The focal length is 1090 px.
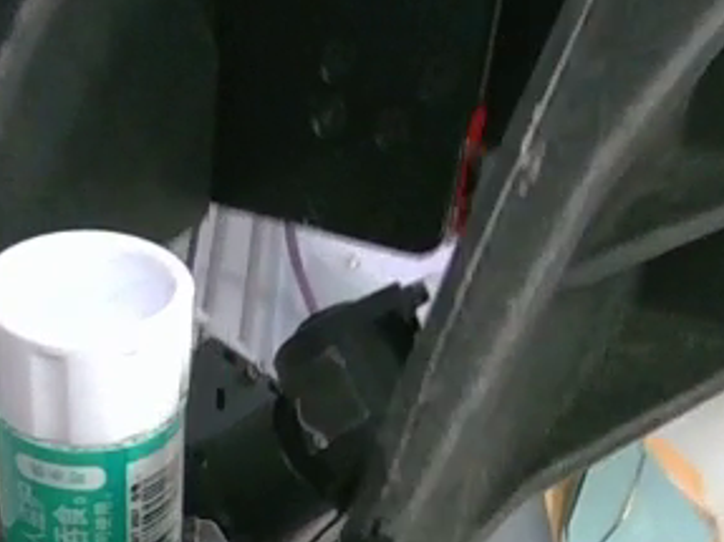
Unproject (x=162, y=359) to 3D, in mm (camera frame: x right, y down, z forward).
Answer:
(-18, 8, 94)

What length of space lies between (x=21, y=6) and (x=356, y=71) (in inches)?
2.22

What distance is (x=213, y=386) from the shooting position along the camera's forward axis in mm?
586

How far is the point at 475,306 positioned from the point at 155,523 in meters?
0.038

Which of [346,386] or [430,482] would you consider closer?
[430,482]

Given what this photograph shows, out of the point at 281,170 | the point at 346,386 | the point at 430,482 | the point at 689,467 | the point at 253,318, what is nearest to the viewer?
the point at 430,482

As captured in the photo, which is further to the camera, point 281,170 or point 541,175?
point 281,170

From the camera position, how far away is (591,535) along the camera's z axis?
833 mm

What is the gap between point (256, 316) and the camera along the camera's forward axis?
685 mm

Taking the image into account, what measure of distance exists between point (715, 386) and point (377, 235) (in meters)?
0.052

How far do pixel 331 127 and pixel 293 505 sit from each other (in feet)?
1.236

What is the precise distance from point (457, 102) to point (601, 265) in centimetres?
4.9

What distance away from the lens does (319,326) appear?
48.5cm

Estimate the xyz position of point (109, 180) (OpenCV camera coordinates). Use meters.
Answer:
(-0.033, -0.012, 0.140)

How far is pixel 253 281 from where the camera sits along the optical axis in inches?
27.84

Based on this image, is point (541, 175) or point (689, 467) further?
point (689, 467)

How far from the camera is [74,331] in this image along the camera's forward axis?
0.089 m

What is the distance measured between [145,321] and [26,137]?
0.125 ft

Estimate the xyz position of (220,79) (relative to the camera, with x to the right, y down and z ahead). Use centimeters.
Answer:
(-2.2, -2.8, 16.7)

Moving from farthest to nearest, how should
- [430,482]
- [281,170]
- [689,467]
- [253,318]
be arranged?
[689,467] > [253,318] > [281,170] > [430,482]

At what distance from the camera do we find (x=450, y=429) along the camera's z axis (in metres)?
0.093

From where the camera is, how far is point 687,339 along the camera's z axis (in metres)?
0.147

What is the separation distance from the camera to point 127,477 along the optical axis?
9.8cm
